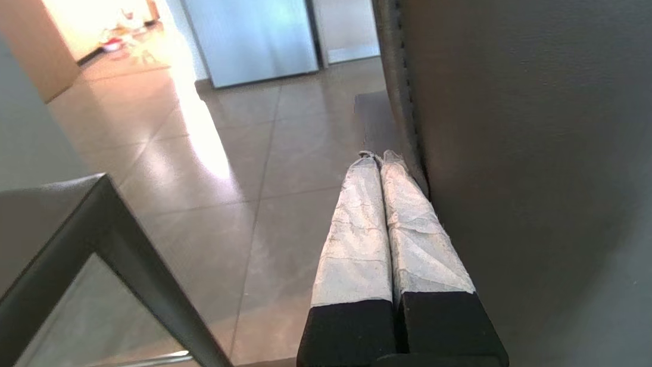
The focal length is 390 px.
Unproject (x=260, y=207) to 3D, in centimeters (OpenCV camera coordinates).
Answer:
(-21.1, 8.0, 127.5)

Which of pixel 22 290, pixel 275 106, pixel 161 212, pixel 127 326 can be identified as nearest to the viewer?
pixel 22 290

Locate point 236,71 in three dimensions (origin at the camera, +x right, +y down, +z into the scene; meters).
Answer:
(-0.490, -0.617, 2.167)

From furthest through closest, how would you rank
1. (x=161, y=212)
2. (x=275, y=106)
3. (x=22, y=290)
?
(x=275, y=106)
(x=161, y=212)
(x=22, y=290)

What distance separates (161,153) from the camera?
169.1 centimetres

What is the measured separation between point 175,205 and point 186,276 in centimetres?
36.2

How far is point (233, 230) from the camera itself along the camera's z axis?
1208 mm

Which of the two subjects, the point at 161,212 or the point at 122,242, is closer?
the point at 122,242

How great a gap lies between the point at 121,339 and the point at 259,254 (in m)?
0.39

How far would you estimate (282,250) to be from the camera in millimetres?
1100

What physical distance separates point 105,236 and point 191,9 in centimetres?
181.6

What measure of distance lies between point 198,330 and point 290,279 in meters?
0.42

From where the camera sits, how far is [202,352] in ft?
2.06

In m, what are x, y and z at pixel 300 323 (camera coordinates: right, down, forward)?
(-0.058, 0.326, 0.897)

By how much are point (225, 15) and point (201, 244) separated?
1.32 meters

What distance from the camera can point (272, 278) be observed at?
3.352 ft

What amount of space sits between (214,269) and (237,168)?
1.630 ft

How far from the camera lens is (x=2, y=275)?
13.43 inches

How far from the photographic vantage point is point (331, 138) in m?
1.55

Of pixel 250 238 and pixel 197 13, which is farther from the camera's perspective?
pixel 197 13

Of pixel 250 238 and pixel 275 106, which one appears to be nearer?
pixel 250 238

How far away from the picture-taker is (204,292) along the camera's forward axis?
102.8 centimetres

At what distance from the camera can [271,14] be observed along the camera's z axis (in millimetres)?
2010
